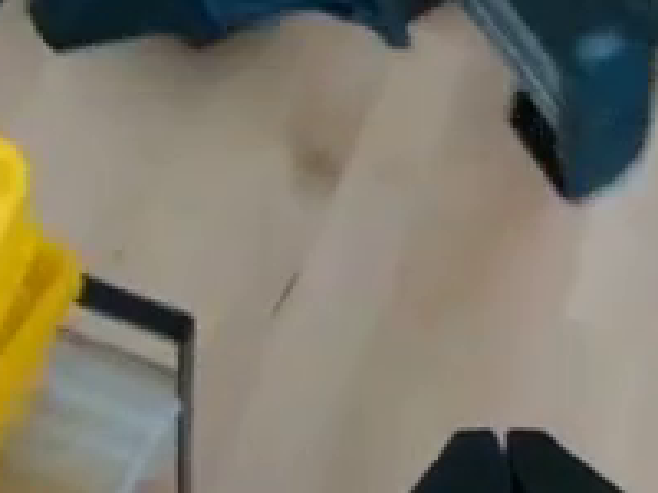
* **sensor-to-pixel <462, 405> distance (metres):** 0.527
* **distance camera to pixel <291, 356> (metres):** 0.533
* **straight-line distance pixel <511, 330> to pixel <462, 405> (metres):** 0.057
